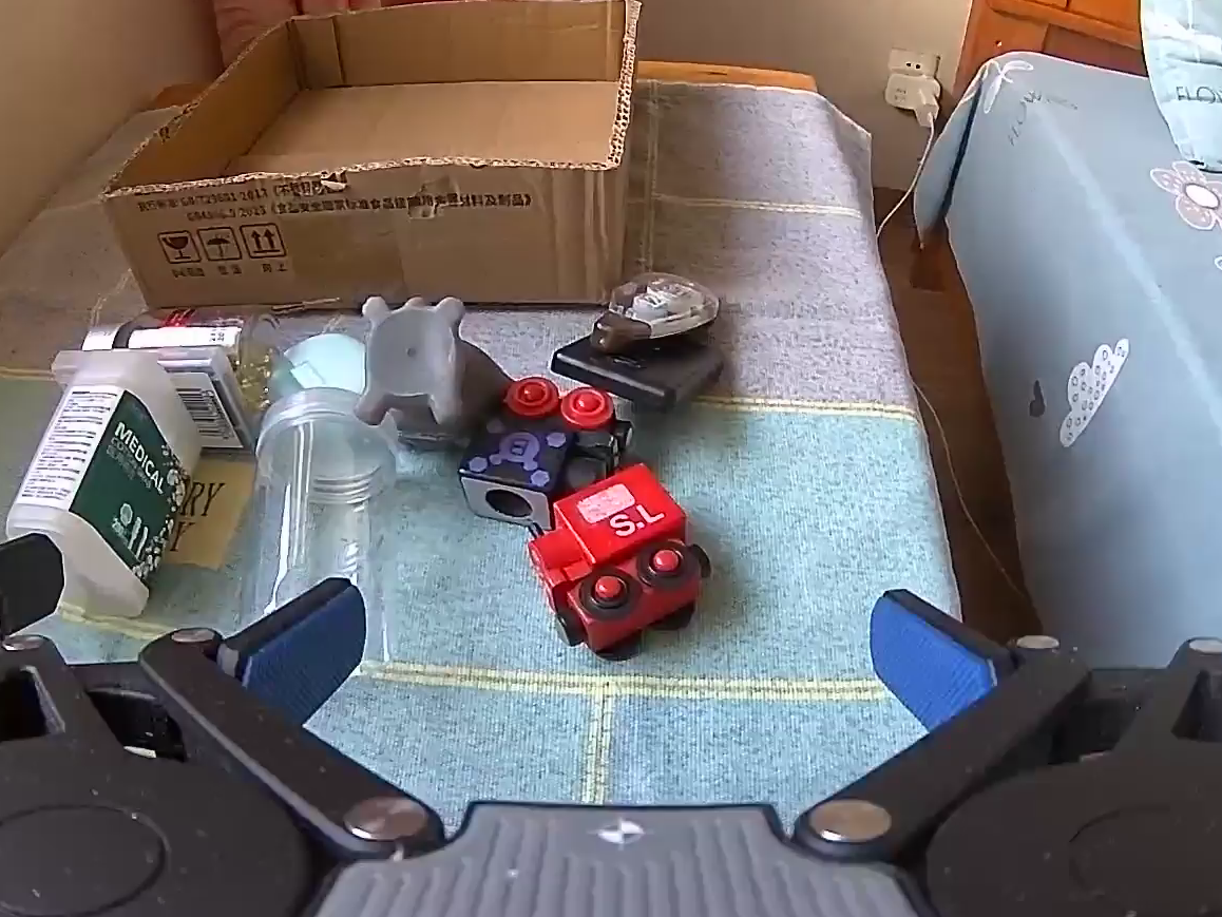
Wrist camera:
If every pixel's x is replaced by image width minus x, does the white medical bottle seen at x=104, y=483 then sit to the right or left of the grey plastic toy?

right

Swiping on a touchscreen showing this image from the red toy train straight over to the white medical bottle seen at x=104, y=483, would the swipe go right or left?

left

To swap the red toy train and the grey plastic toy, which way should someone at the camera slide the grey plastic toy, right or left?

right

